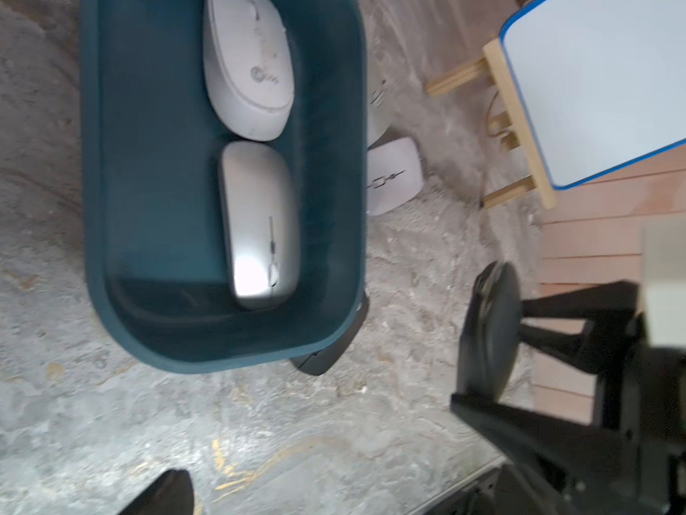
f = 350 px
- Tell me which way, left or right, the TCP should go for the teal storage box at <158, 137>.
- left
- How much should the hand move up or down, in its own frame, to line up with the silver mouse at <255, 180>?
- 3.7 centimetres up
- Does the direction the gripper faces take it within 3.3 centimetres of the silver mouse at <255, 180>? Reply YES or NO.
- NO
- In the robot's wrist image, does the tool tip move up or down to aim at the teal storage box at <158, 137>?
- up
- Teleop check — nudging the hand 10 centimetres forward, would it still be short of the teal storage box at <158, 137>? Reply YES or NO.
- YES
